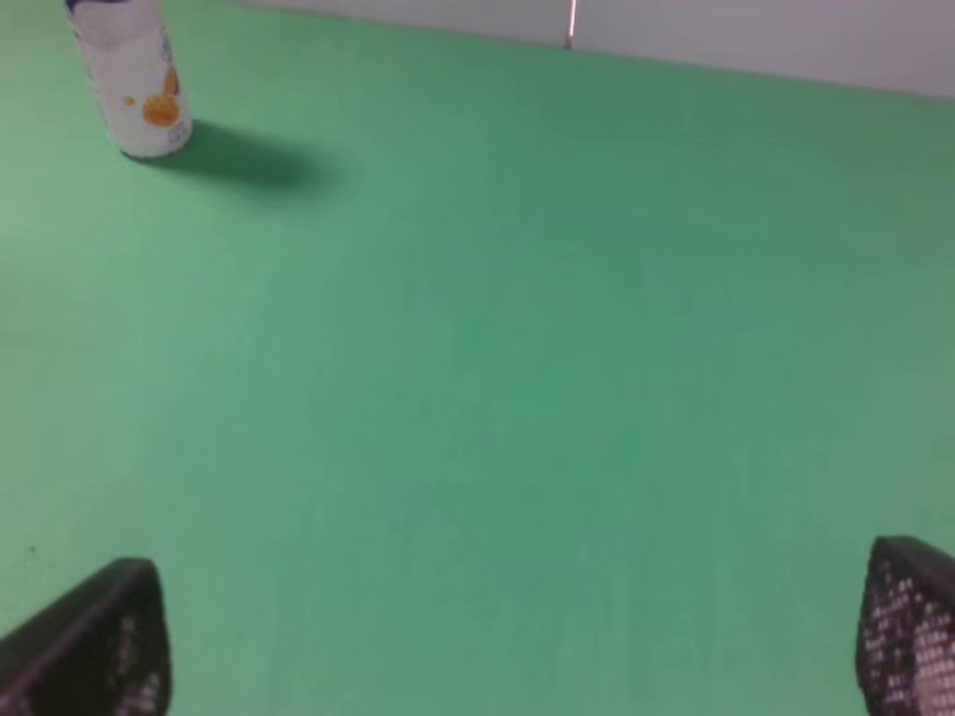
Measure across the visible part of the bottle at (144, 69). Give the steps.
True span ≈ 4.6 cm
Opposite edges: (93, 84), (173, 61)
Apparent span = sqrt((173 - 93)^2 + (84 - 61)^2) = 83 px
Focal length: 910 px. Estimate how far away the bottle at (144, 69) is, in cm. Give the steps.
Distance = focal length * true span / apparent span = 910 * 4.6 / 83 = 50.4 cm
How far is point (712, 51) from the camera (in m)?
0.628
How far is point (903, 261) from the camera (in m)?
0.522
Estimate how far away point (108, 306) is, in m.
0.489
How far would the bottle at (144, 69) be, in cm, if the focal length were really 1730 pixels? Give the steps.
Distance = focal length * true span / apparent span = 1730 * 4.6 / 83 = 95.9 cm
